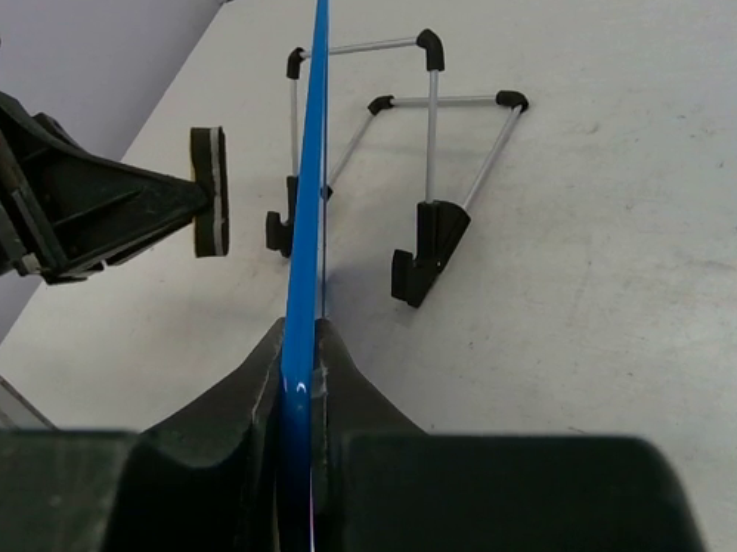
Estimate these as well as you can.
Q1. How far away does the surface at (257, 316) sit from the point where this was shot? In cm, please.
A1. The depth of the surface at (257, 316) is 46.8cm.

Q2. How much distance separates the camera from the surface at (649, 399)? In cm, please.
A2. The surface at (649, 399) is at a depth of 27.4cm.

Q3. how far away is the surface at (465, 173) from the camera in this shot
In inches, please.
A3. From where the picture was taken, the surface at (465, 173) is about 16.4in away.

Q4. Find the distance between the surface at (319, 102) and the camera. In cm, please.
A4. From where the picture was taken, the surface at (319, 102) is about 18.9cm away.

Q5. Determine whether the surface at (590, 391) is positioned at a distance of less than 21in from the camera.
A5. yes

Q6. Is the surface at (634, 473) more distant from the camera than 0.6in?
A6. yes

